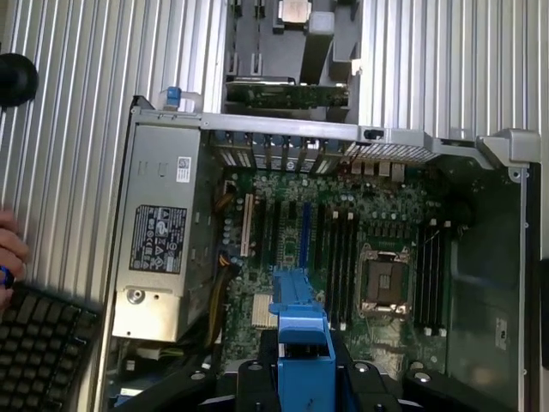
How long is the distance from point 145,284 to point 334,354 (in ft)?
0.851

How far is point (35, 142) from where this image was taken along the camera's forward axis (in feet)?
1.675

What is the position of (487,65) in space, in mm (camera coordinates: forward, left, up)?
(520, -333, 225)

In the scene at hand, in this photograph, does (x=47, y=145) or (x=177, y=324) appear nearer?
(x=177, y=324)

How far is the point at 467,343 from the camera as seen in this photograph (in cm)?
42.4

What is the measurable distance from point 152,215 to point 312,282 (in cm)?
24.1

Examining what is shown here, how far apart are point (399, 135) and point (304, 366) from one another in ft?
0.933

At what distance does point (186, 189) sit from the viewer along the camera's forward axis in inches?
13.09

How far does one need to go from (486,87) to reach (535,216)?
0.278m

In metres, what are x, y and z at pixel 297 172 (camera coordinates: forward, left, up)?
(0.483, -0.033, 0.053)

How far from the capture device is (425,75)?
0.514 m

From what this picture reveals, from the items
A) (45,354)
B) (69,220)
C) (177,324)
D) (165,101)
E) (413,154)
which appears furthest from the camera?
(69,220)

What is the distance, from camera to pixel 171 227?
0.329m

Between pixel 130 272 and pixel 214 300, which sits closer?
pixel 130 272

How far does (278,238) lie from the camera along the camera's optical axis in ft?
1.552

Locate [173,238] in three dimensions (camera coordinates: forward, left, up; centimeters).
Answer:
(32.8, 9.8, -2.8)

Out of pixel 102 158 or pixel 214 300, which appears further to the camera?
pixel 102 158

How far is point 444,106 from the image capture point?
0.510 m

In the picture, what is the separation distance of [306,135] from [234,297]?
9.86 inches

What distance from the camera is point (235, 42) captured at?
51.0cm

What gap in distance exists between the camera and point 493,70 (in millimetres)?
516

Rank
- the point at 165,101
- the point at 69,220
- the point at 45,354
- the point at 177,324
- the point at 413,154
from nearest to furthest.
the point at 177,324, the point at 165,101, the point at 413,154, the point at 45,354, the point at 69,220

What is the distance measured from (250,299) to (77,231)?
0.274 m
